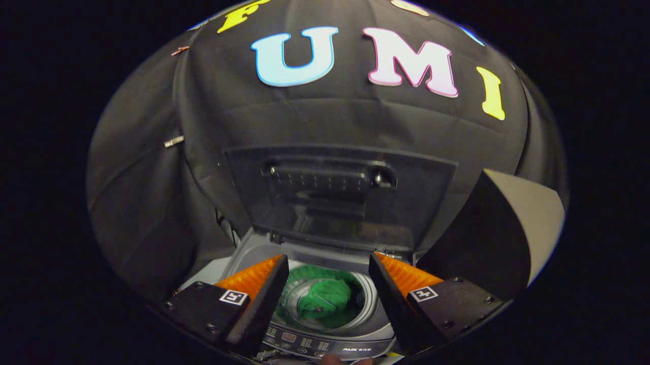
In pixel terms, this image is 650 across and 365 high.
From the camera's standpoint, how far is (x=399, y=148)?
1.804ft

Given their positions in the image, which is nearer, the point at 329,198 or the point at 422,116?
the point at 329,198

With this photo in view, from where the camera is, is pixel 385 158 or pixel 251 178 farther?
pixel 251 178

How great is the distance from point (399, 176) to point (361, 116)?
0.393 m

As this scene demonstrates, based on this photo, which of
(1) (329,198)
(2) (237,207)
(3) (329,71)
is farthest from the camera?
(2) (237,207)

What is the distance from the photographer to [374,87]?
0.429 m

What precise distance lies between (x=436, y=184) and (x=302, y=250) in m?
0.270

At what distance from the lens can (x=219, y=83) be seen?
421mm

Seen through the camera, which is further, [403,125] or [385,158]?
[403,125]

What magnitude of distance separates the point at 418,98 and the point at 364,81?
19.5 cm

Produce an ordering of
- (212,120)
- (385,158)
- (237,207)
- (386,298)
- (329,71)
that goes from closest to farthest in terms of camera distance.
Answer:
(386,298) → (385,158) → (329,71) → (212,120) → (237,207)

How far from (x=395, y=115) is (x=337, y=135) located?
22.2 cm

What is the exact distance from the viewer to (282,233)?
1.073 feet

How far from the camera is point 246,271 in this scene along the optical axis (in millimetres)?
101

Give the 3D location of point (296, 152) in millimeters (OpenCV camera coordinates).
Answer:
(-45, -58, 220)

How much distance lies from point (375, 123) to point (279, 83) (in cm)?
37.4

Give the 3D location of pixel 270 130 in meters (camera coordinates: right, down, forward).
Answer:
(-0.218, -0.252, 0.556)

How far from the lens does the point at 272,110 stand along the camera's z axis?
0.508 meters

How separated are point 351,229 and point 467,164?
0.652 metres

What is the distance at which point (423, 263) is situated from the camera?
0.272 metres

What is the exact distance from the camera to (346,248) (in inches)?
11.93

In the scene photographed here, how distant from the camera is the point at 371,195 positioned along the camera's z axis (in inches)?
9.22

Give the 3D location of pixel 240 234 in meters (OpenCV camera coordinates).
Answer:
(-0.629, 0.365, 1.017)
